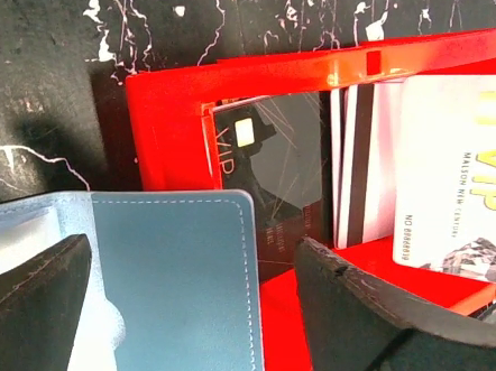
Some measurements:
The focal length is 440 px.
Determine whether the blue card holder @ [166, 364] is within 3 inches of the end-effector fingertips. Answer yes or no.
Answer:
Yes.
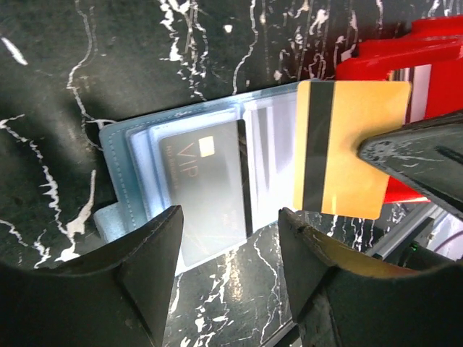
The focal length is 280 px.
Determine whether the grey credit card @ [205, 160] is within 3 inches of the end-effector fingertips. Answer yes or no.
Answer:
Yes.
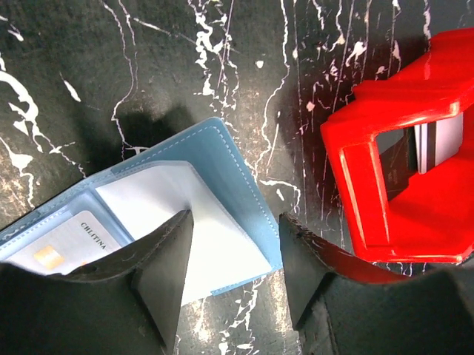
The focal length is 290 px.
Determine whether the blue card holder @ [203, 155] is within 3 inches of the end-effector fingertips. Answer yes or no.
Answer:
Yes.
